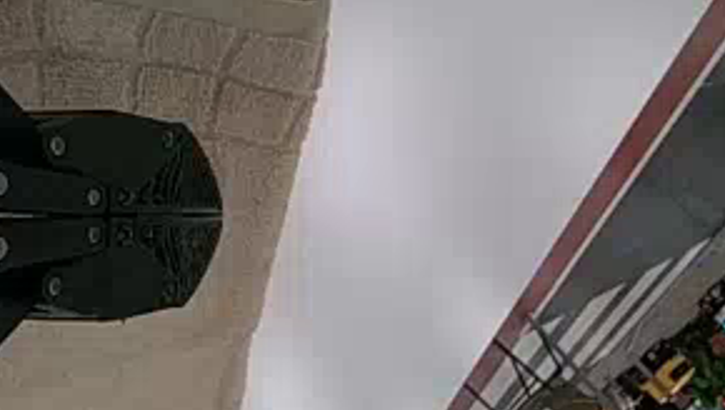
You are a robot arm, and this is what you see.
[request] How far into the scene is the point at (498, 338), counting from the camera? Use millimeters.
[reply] The point at (498, 338) sits about 3629 mm away.
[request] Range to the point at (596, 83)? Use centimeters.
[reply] Estimated at 38.7 cm.
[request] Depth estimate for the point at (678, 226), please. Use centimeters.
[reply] 450.8 cm, roughly.
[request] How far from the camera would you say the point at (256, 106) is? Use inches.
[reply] Close to 8.8 in.
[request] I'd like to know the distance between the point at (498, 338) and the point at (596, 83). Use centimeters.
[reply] I get 347.9 cm.
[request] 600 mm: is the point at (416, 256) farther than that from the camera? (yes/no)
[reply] no
